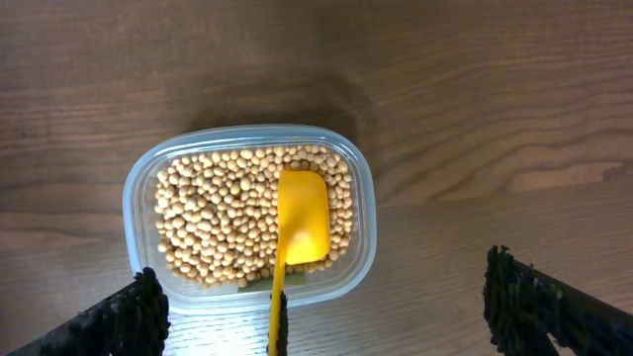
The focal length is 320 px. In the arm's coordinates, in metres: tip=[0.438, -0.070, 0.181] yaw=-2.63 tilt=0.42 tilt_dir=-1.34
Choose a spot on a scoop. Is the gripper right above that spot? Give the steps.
Scoop: pixel (302, 199)
Spot straight below the gripper: (292, 226)
Gap right in the picture ≈ 0.007 m
Gap up in the picture ≈ 0.017 m
Picture right, in the arm's axes = (cos(yaw), sin(yaw)) = (cos(-2.63), sin(-2.63)) = (-0.872, -0.490)
Picture up, in the arm's axes = (-sin(yaw), cos(yaw)) = (0.490, -0.872)
Move = gap right × picture right + gap up × picture up = 0.007 × (-0.872, -0.490) + 0.017 × (0.490, -0.872) = (0.002, -0.018) m
Target = tip + move = (0.438, -0.070) + (0.002, -0.018) = (0.440, -0.088) m
Distance to move = √(0.002² + (-0.018)²) = 0.018 m
Lined up (within 0.02 m)? 0.018 < 0.02, so yes
